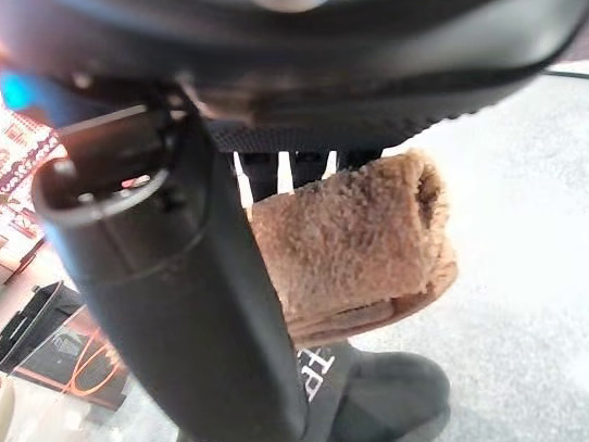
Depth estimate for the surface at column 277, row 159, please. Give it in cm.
11.9
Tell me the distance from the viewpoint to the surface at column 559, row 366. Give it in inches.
13.6
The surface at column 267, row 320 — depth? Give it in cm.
7.3
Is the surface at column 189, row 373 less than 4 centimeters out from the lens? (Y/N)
N
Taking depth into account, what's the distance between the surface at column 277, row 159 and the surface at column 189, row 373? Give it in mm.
77
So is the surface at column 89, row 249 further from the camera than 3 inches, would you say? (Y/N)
N
